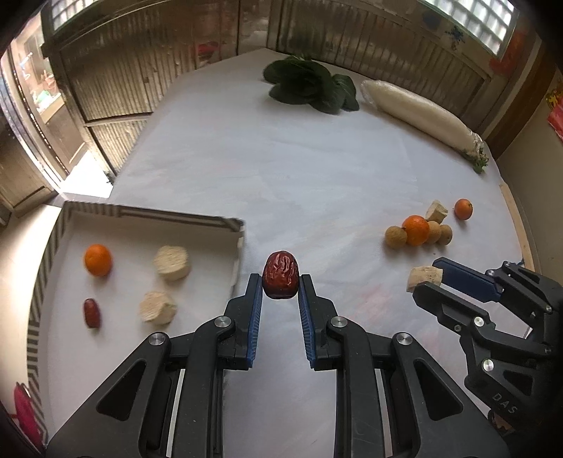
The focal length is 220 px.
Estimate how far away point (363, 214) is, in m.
0.229
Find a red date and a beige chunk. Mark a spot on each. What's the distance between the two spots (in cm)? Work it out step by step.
Red date: pixel (280, 277), depth ≈ 11.4 cm
Beige chunk: pixel (431, 274), depth ≈ 11.1 cm
Gap in the image plane ≈ 9.6 cm
Depth gap = 11.4 - 11.1 = 0.3 cm
Straight-line distance = √(gap in the image plane² + depth gap²) = √(9.6² + 0.3²) = 9.6 cm
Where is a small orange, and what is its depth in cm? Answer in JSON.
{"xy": [96, 256], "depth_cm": 14.8}
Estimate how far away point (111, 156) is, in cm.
80.7
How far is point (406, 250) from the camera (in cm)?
21.4
